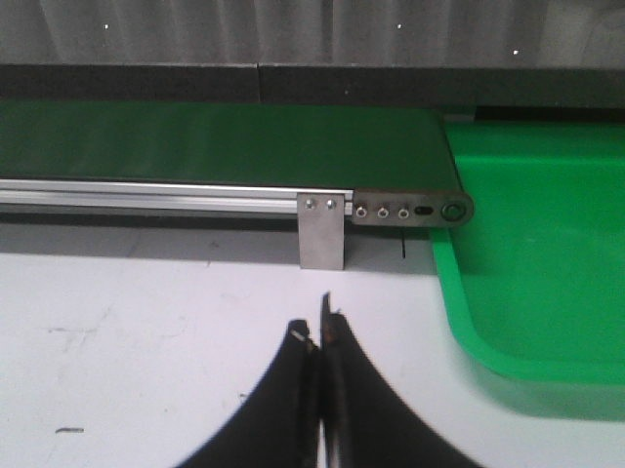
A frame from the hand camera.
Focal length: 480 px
**Question:** Does the direction the gripper faces take it within 2 cm of the small bracket at column 319, row 210? Reply YES or NO.
**Answer:** NO

**Question:** What is the projected distance from the fingertips to the small bracket at column 319, row 210 along the approach direction (centimetres)?
**Answer:** 22.2

